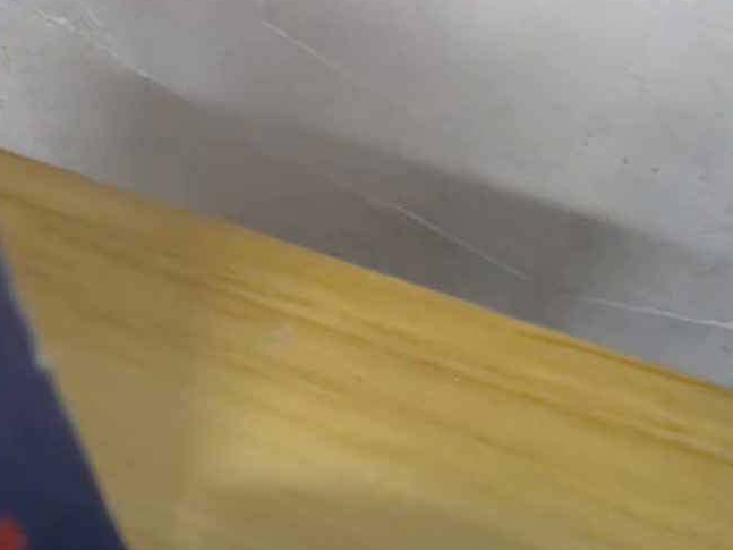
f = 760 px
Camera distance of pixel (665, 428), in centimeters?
About 13.8 centimeters.
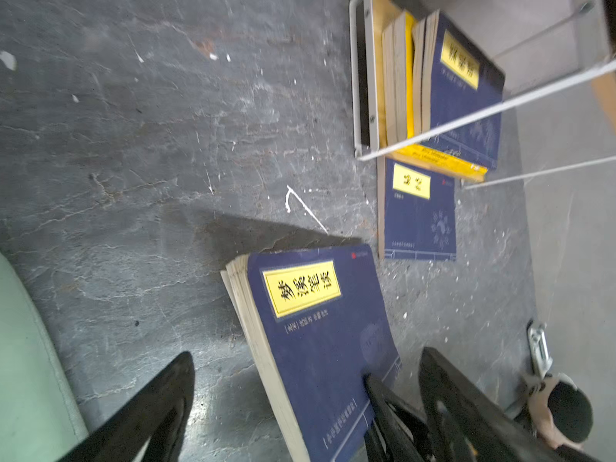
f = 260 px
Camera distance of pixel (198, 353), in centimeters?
About 20.2 centimeters.
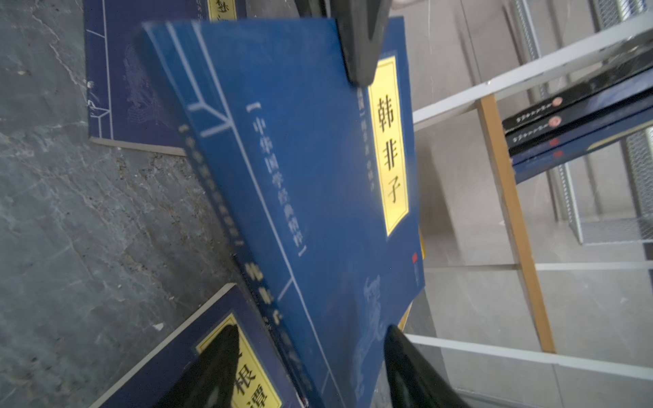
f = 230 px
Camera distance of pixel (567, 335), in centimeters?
About 49.8 centimeters.
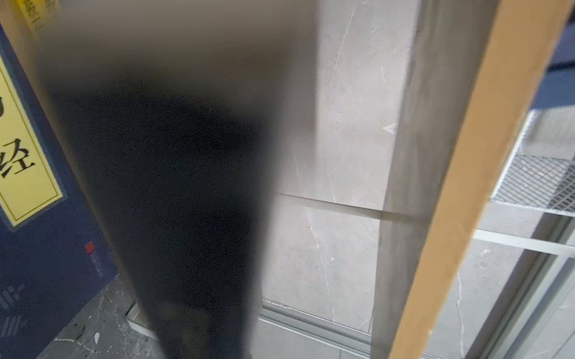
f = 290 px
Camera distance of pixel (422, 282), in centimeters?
About 11.6 centimeters.
